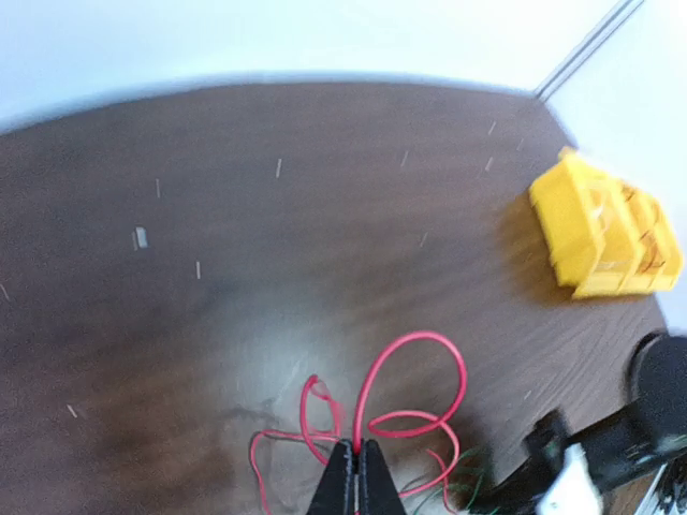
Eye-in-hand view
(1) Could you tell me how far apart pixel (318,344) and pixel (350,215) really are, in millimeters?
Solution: approx 122 millimeters
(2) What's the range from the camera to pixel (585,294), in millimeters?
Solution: Its depth is about 415 millimeters.
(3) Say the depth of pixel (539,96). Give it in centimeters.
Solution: Looks like 61.4 centimeters.
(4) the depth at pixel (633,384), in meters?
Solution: It's roughly 0.147 meters from the lens.
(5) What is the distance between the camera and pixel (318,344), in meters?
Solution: Depth: 0.268 meters.
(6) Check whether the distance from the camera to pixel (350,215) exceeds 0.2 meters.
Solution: yep
